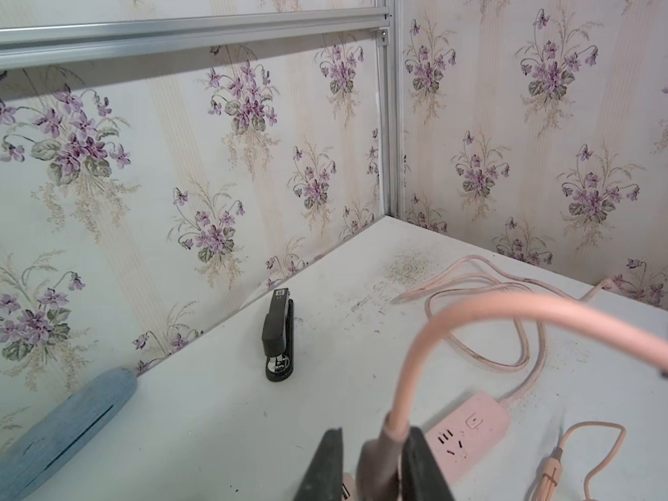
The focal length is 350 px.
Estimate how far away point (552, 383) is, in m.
0.442
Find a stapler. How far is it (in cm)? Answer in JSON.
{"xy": [278, 338], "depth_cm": 44.9}
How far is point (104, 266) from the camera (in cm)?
45.5
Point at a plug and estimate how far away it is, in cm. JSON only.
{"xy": [377, 474], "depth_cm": 9.1}
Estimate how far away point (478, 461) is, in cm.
36.7
